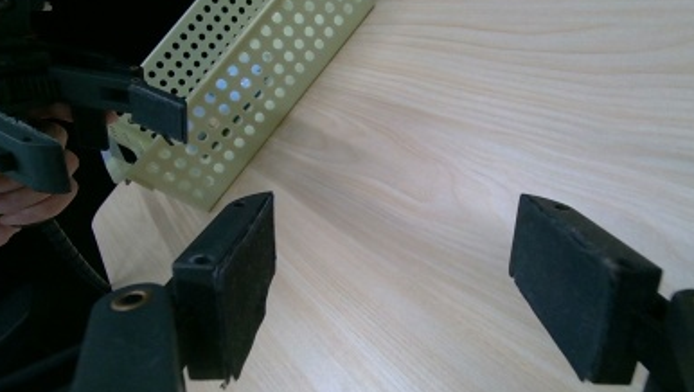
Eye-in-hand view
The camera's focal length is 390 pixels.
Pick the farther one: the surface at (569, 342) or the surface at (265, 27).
surface at (265, 27)

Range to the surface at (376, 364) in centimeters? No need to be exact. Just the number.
21

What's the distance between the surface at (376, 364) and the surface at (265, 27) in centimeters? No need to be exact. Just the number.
28

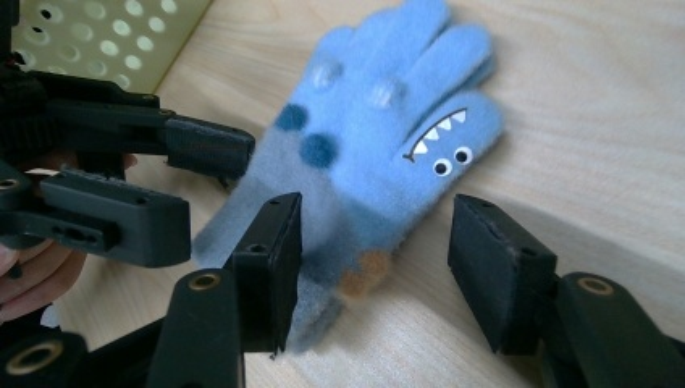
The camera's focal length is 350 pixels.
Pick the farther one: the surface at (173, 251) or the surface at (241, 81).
surface at (241, 81)

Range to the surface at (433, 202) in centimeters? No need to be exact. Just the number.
12

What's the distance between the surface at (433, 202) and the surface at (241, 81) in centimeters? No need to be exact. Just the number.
14

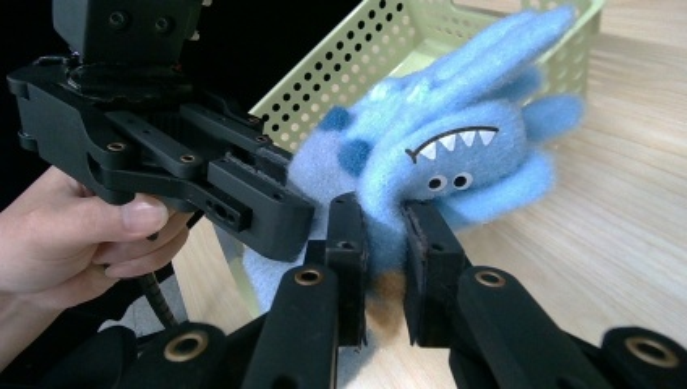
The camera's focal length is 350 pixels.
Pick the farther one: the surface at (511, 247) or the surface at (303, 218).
surface at (511, 247)

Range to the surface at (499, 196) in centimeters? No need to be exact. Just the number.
8

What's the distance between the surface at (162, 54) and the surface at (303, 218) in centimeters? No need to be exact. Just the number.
13

